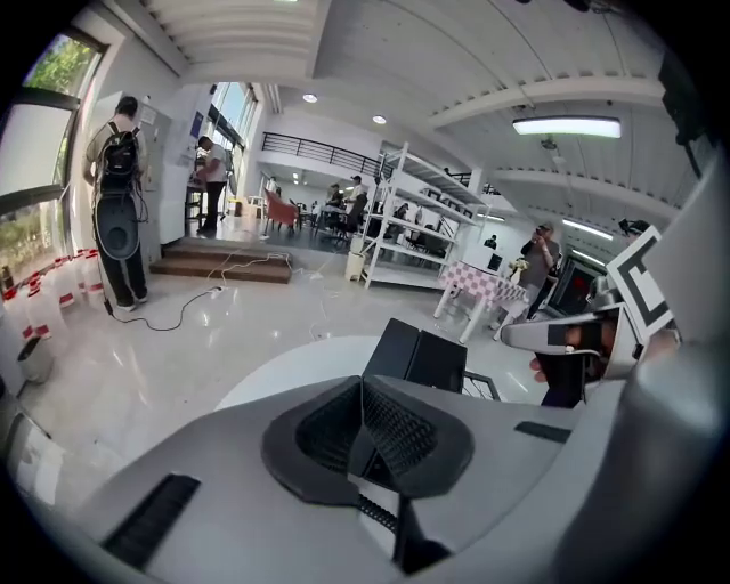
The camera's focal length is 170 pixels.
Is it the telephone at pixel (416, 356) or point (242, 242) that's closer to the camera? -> The nearer one is the telephone at pixel (416, 356).
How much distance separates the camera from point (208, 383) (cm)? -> Roughly 67.5 centimetres.
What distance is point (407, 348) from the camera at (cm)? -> It's roughly 21.2 centimetres from the lens.
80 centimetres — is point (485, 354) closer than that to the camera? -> no
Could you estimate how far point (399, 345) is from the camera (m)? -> Estimated at 0.215 metres.
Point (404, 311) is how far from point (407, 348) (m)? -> approx 1.895 metres
